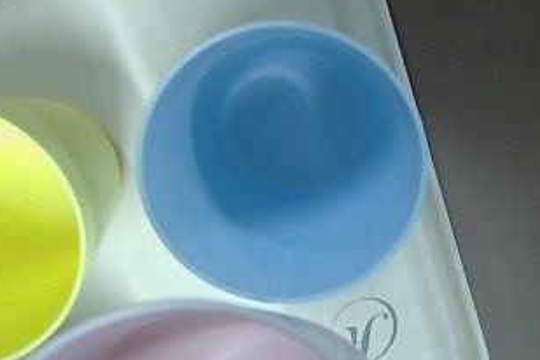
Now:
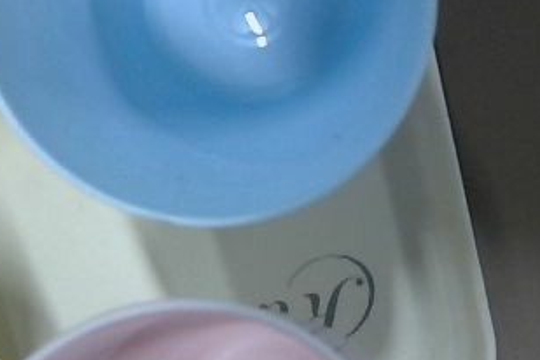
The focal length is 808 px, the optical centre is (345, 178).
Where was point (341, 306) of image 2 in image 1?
[373, 335]
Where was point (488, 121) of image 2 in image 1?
[472, 194]
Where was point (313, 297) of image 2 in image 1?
[352, 330]
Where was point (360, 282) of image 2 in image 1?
[386, 316]
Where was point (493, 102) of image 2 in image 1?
[475, 180]
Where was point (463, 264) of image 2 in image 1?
[461, 300]
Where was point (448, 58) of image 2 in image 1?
[439, 151]
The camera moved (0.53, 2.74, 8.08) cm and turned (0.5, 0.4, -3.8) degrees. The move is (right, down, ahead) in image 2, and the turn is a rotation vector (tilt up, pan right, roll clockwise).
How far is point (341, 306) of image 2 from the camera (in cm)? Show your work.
Match in image 1: (373, 335)
Lens distortion: small
Without the rotation = (373, 335) rotated by (-0.5, -0.4, 3.8) degrees = (357, 344)
Shift in y = 344 - 306 = 38 px
Pixels from centre = 344 - 178 = 166 px
Depth = (focal length * move down - pixels from centre * move ahead) / shift = (808 * 2.74 - 166 * 8.08) / 38 = (2213.92 - 1341.28) / 38 = 872.64 / 38 = 23.0 cm
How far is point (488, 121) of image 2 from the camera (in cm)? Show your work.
Match in image 1: (472, 194)
Lens distortion: small
Without the rotation = (472, 194) rotated by (-0.5, -0.4, 3.8) degrees = (465, 209)
Shift in y = 209 - 121 = 88 px
Pixels from centre = 209 - 178 = 31 px
Depth = (focal length * move down - pixels from centre * move ahead) / shift = (808 * 2.74 - 31 * 8.08) / 88 = (2213.92 - 250.48) / 88 = 1963.44 / 88 = 22.3 cm
